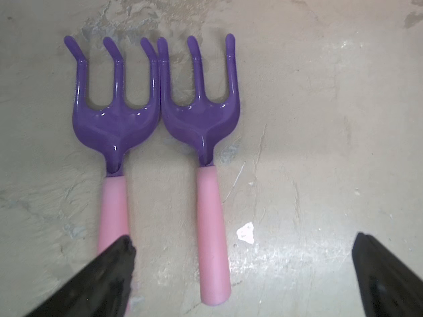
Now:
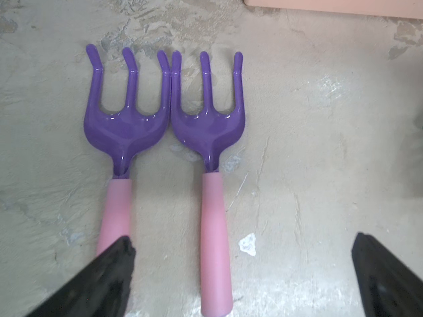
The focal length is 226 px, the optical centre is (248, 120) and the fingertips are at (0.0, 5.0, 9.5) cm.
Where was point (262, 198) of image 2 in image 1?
[260, 188]
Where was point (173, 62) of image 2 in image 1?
[160, 50]
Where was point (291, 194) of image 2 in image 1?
[289, 182]
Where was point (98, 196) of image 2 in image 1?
[95, 191]
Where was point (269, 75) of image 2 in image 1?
[267, 56]
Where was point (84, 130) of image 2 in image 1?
[74, 128]
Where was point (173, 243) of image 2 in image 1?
[172, 234]
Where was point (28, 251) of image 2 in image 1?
[36, 245]
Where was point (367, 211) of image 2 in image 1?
[370, 197]
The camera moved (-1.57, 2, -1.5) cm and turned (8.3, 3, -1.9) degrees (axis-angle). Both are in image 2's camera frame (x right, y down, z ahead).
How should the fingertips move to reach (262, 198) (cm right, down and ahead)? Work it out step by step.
Same point in image 1: (260, 188)
Lens distortion: small
With the camera's turn undone = (260, 188) rotated by (-8.3, -3, 1.9) degrees = (246, 226)
Disparity in y = 226 − 198 = 28 px
Pixels from centre = 226 − 120 = 106 px
Depth = (focal length × move down − pixels from centre × move ahead) ÷ disparity = (226 × 2 − 106 × (-1.5)) ÷ 28 = (452 − (-159)) ÷ 28 = 611 ÷ 28 = 21.8 cm
Right of the camera ≈ 1.4 cm
Down from the camera ≈ 7.1 cm
Offset = (right, down, depth) − fingertips = (1.4, 7.1, 21.8) − (0.0, 5.0, 9.5) = (1.4, 2.1, 12.3) cm
If I closed now, would that point be between the fingertips? no
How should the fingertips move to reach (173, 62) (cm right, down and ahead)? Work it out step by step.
Same point in image 1: (160, 50)
Lens distortion: small
With the camera's turn undone = (160, 50) rotated by (-8.3, -3, 1.9) degrees = (151, 80)
Disparity in x = 151 − 173 = -22 px
Pixels from centre = 151 − 248 = -97 px
Depth = (focal length × move right − pixels from centre × move ahead) ÷ disparity = (226 × (-1.57) − (-97) × (-1.5)) ÷ (-22) = (-354.82 − 145.5) ÷ (-22) = -500.32 ÷ (-22) = 22.7 cm
Right of the camera ≈ -7.5 cm
Down from the camera ≈ -5.5 cm
Offset = (right, down, depth) − fingertips = (-7.5, -5.5, 22.7) − (0.0, 5.0, 9.5) = (-7.5, -10.5, 13.2) cm
If I closed now, would that point be between the fingertips? no
